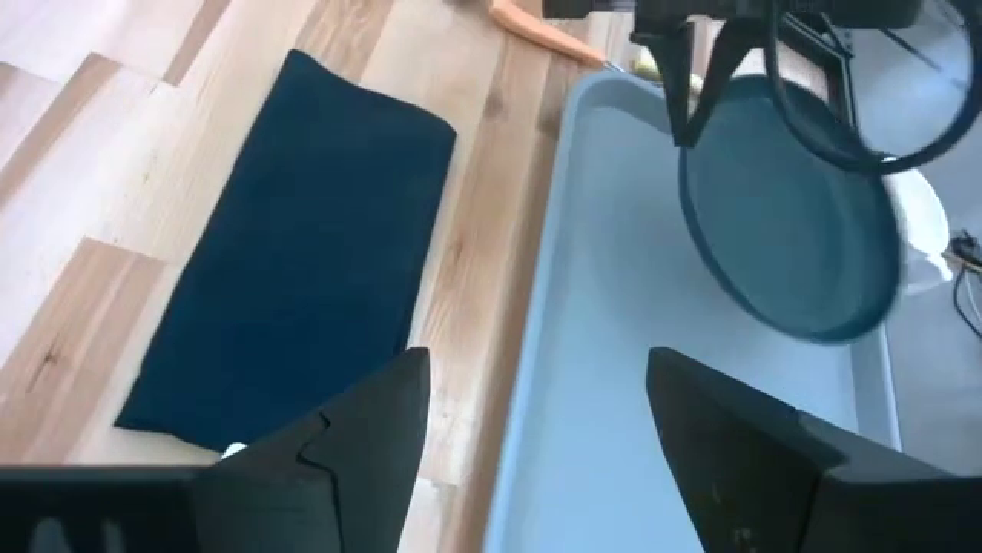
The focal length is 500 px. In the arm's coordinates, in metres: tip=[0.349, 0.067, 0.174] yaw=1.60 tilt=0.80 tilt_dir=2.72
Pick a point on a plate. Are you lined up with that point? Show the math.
Plate: pixel (790, 217)
Spot straight below the gripper: (372, 419)
Error right in the image ~ 0.263 m
Error up in the image ~ 0.139 m
Image right, in the arm's axes = (cos(yaw), sin(yaw)) = (cos(1.60), sin(1.60)) = (-0.029, 1.000)
Image up, in the arm's axes = (-sin(yaw), cos(yaw)) = (-1.000, -0.029)
Move = error right * image right + error up * image up = 0.263 * (-0.029, 1.000) + 0.139 * (-1.000, -0.029) = (-0.147, 0.259) m
Goal = tip + move = (0.349, 0.067) + (-0.147, 0.259) = (0.202, 0.326) m
Length of the move = sqrt((-0.147)**2 + 0.259**2) = 0.298 m
Lined up (within 0.02 m)? 0.298 >= 0.02, so no
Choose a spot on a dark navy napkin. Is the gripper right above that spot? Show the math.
Dark navy napkin: pixel (293, 248)
Spot straight below the gripper: (372, 419)
Error right in the image ~ -0.052 m
Error up in the image ~ 0.092 m
Image right, in the arm's axes = (cos(yaw), sin(yaw)) = (cos(1.60), sin(1.60)) = (-0.029, 1.000)
Image up, in the arm's axes = (-sin(yaw), cos(yaw)) = (-1.000, -0.029)
Move = error right * image right + error up * image up = -0.052 * (-0.029, 1.000) + 0.092 * (-1.000, -0.029) = (-0.090, -0.055) m
Goal = tip + move = (0.349, 0.067) + (-0.090, -0.055) = (0.259, 0.012) m
Length of the move = sqrt((-0.090)**2 + (-0.055)**2) = 0.105 m
Lined up (within 0.02 m)? 0.105 >= 0.02, so no
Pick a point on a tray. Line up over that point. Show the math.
Tray: pixel (614, 386)
Spot straight below the gripper: (372, 419)
Error right in the image ~ 0.163 m
Error up in the image ~ 0.027 m
Image right, in the arm's axes = (cos(yaw), sin(yaw)) = (cos(1.60), sin(1.60)) = (-0.029, 1.000)
Image up, in the arm's axes = (-sin(yaw), cos(yaw)) = (-1.000, -0.029)
Move = error right * image right + error up * image up = 0.163 * (-0.029, 1.000) + 0.027 * (-1.000, -0.029) = (-0.032, 0.162) m
Goal = tip + move = (0.349, 0.067) + (-0.032, 0.162) = (0.317, 0.229) m
Length of the move = sqrt((-0.032)**2 + 0.162**2) = 0.165 m
Lined up before the move (within 0.02 m)? 0.165 >= 0.02, so no
